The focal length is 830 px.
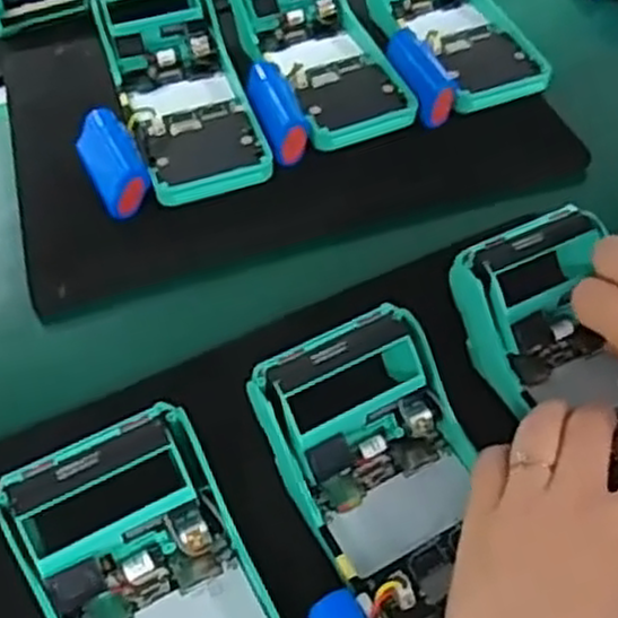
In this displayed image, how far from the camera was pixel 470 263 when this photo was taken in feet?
1.249

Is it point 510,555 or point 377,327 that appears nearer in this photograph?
point 510,555

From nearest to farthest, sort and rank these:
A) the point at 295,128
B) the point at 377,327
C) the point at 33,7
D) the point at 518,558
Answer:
the point at 518,558, the point at 377,327, the point at 295,128, the point at 33,7

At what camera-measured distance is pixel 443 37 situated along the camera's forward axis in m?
0.580

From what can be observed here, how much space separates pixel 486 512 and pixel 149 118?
13.21 inches

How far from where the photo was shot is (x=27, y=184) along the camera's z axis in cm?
52.4

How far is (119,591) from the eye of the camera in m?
0.343

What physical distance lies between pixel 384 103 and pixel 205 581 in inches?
12.57

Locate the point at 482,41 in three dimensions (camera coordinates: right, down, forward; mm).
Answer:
(123, -189, 574)

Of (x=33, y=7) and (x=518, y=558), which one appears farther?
(x=33, y=7)

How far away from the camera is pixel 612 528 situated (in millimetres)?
294

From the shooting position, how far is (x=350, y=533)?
35.7 cm

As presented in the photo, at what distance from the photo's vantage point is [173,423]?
338mm

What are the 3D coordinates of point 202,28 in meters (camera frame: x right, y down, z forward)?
(-0.070, -0.186, 0.555)

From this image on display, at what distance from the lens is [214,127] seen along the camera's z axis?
20.89 inches

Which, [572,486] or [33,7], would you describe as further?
[33,7]

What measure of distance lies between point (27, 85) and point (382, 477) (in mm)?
384

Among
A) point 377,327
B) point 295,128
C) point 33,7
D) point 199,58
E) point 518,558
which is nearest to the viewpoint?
point 518,558

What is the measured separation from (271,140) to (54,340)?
0.561 ft

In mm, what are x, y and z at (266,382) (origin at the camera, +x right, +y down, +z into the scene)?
(-17, 30, 344)

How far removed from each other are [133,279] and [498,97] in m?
0.262

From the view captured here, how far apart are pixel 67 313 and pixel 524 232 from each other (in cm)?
25.7

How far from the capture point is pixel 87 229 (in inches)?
19.55
